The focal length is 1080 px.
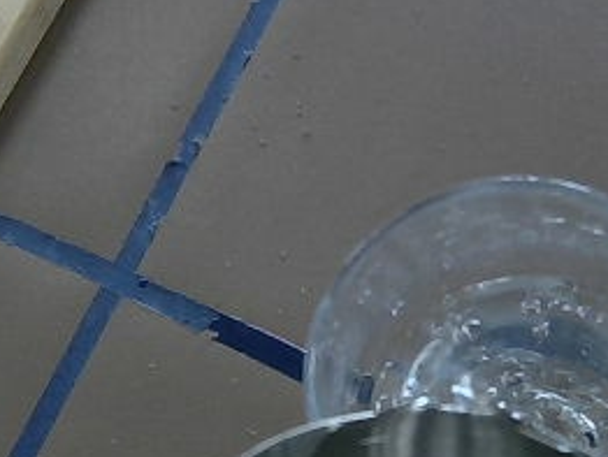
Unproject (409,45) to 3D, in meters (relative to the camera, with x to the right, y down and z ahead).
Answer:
(0.039, -0.068, 0.406)

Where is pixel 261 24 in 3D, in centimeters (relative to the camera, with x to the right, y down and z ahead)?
(-1.7, -7.9, 42.6)

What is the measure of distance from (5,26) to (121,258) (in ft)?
0.35

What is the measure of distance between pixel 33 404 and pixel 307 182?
131mm

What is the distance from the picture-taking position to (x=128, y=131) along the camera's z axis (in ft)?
1.40

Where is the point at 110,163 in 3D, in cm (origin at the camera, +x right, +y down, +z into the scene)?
(-7.5, -2.5, 42.4)

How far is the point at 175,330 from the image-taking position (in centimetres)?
39.4

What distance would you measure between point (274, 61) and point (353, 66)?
3.1 cm

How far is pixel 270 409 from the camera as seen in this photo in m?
0.38

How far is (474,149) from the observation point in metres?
0.39

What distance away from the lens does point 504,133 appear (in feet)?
1.26

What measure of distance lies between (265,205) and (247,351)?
0.181ft

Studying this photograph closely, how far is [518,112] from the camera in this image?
15.21 inches

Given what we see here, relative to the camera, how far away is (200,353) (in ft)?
1.27

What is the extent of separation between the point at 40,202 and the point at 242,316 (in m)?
0.10

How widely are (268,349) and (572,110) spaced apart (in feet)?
0.45

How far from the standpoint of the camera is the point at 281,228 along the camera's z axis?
0.40 meters

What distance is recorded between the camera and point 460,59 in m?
0.40
